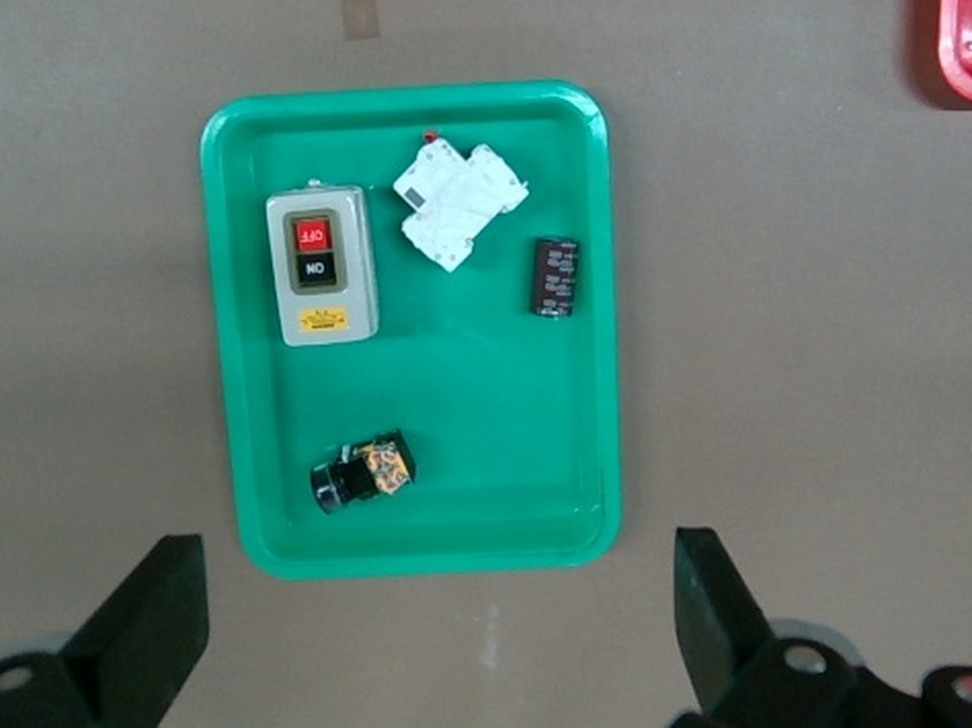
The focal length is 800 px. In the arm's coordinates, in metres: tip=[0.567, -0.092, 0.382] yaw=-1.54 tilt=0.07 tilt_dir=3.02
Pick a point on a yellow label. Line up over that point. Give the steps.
Yellow label: pixel (331, 318)
Where the gripper would land: (485, 251)
Offset right in the image ~ -0.097 m
Offset up in the image ~ -0.033 m
Image right, in the arm's axes = (cos(yaw), sin(yaw)) = (cos(-1.54), sin(-1.54)) = (0.031, -1.000)
Image up, in the arm's axes = (-sin(yaw), cos(yaw)) = (1.000, 0.031)
Move = offset right * image right + offset up * image up = -0.097 * (0.031, -1.000) + (-0.033) * (1.000, 0.031) = (-0.036, 0.096) m
Target = tip + move = (0.567, -0.092) + (-0.036, 0.096) = (0.531, 0.004) m
Distance to move = sqrt((-0.036)**2 + 0.096**2) = 0.103 m
Lined up already (within 0.02 m)? 0.103 >= 0.02, so no
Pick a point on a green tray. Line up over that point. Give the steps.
Green tray: pixel (499, 392)
Where the gripper would land: (485, 251)
Offset right in the image ~ 0.008 m
Offset up in the image ~ -0.101 m
Image right, in the arm's axes = (cos(yaw), sin(yaw)) = (cos(-1.54), sin(-1.54)) = (0.031, -1.000)
Image up, in the arm's axes = (-sin(yaw), cos(yaw)) = (1.000, 0.031)
Move = offset right * image right + offset up * image up = 0.008 * (0.031, -1.000) + (-0.101) * (1.000, 0.031) = (-0.101, -0.011) m
Target = tip + move = (0.567, -0.092) + (-0.101, -0.011) = (0.466, -0.103) m
Distance to move = sqrt((-0.101)**2 + (-0.011)**2) = 0.102 m
Lined up already (within 0.02 m)? 0.102 >= 0.02, so no
